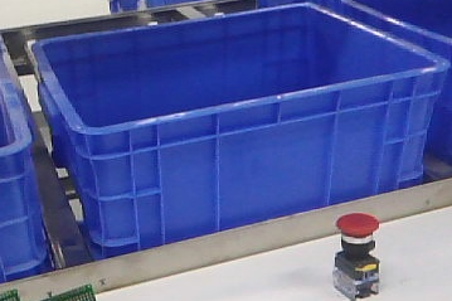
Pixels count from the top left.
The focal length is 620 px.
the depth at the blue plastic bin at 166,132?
roughly 58 centimetres
